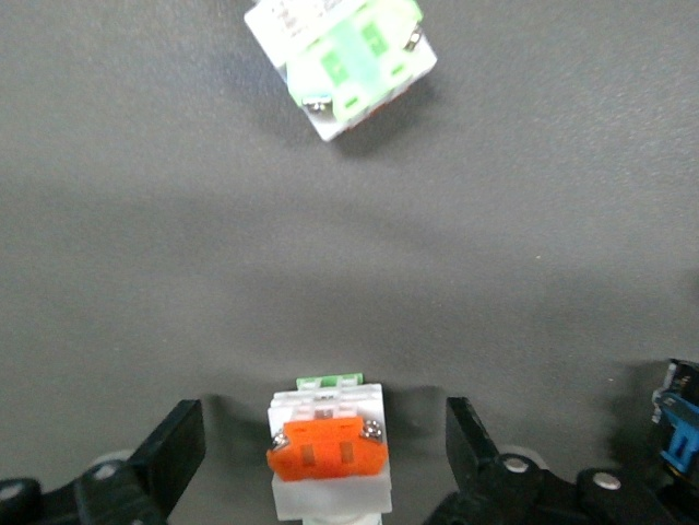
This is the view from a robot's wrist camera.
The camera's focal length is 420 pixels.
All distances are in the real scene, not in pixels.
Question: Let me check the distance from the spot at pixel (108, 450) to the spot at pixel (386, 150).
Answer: approx. 15.1 cm

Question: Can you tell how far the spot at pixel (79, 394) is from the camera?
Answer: approx. 15.5 cm

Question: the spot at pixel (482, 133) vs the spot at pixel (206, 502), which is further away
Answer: the spot at pixel (206, 502)

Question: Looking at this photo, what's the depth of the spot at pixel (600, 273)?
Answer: approx. 14.2 cm

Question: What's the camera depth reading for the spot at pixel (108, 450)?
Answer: approx. 16.1 cm

